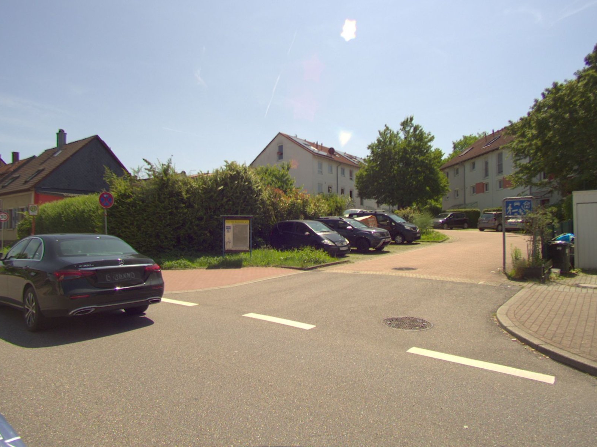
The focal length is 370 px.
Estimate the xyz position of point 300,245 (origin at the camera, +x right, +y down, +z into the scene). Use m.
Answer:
(0.09, 0.94, 16.23)

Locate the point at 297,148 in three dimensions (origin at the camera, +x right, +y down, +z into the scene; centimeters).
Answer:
(-21, -929, 4714)

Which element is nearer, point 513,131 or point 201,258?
point 201,258

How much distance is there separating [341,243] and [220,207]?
531cm

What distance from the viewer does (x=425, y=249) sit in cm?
1893

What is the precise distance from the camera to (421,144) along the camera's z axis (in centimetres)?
4264

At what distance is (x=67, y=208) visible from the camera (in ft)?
61.0

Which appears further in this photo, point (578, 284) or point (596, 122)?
point (596, 122)

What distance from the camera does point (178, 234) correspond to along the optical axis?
1466 centimetres

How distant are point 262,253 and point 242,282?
17.3 ft

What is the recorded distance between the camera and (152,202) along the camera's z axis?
14.3 meters

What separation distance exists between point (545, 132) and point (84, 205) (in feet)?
85.6

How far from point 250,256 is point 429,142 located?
33.9 meters

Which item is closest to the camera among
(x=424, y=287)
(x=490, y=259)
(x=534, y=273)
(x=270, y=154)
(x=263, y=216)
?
(x=424, y=287)

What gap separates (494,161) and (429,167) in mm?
6327

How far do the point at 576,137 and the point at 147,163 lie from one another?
81.5 ft

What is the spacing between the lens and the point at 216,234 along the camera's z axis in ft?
51.9

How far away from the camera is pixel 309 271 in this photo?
1235cm

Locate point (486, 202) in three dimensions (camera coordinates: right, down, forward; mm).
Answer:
(20350, -2243, 41559)

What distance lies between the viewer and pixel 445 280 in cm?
945

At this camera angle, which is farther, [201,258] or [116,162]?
[116,162]

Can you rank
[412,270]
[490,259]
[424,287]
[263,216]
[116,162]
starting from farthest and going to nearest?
[116,162] > [263,216] > [490,259] > [412,270] > [424,287]

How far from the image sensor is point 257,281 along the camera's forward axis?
34.4 feet
